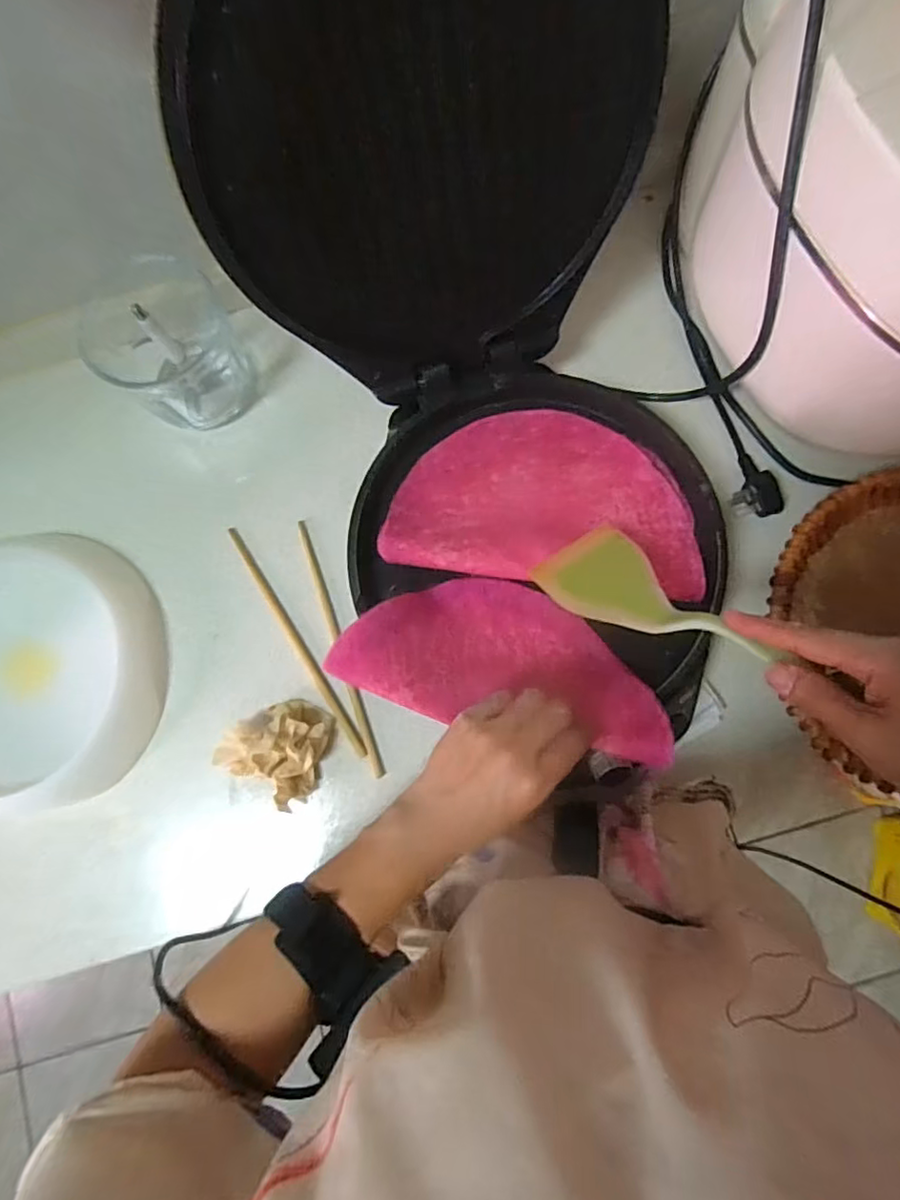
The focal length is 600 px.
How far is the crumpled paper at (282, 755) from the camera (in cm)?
49.7
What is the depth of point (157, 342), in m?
0.479
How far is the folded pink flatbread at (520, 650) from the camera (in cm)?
45.1
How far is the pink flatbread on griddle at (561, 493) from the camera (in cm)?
49.2
